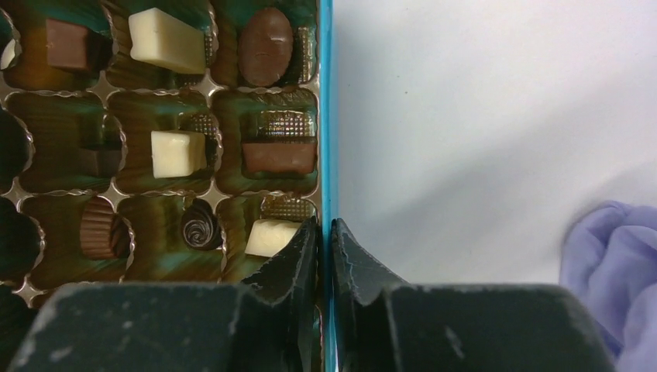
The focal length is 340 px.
1. To hide the white block at pixel (x=167, y=42), which half of the photo should you cover, the right or left?
1) right
2) left
2) left
2. Suppose someone pokes the white block at pixel (x=167, y=42) so it slides right in the picture; does it go away from the centre or toward the centre of the frame?
1) toward the centre
2) away from the centre
1) toward the centre
